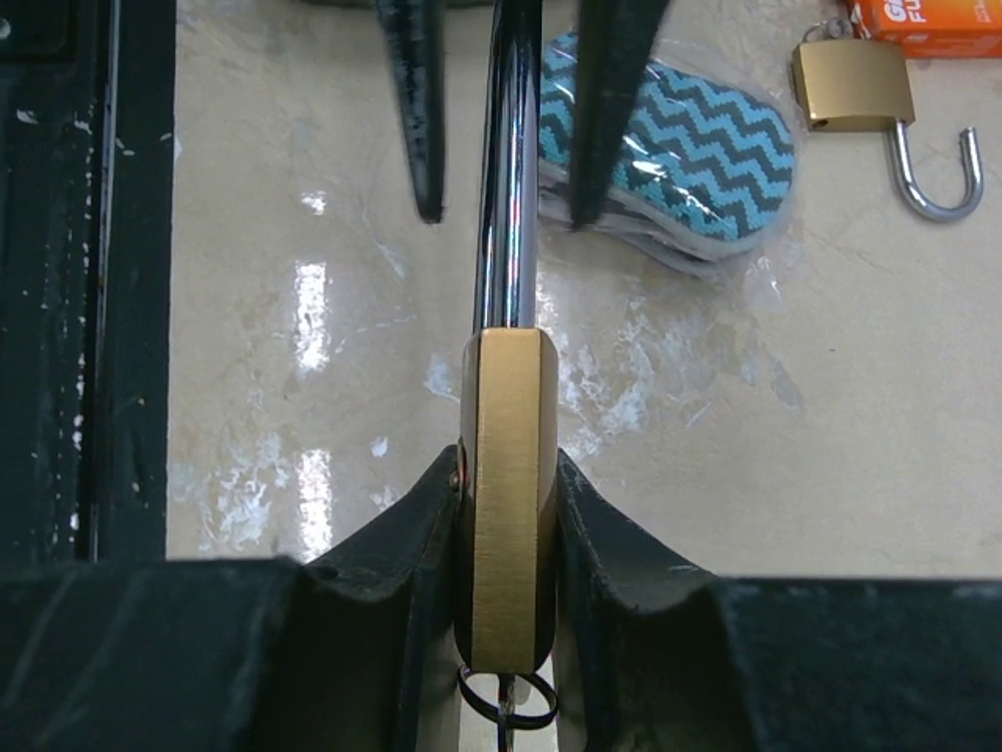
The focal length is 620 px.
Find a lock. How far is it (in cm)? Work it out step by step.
Pixel: (850, 82)
Edge pixels: (794, 84), (908, 84)
Span in the image = 908 - 794 = 114 px
Physical span ≈ 6.7 cm
Distance = focal length · physical span / span in the image = 620 · 6.7 / 114 = 36.4 cm
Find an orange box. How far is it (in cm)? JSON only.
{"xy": [927, 27], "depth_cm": 35.6}
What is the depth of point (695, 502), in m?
0.324
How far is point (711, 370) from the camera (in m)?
0.337
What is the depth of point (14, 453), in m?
0.301
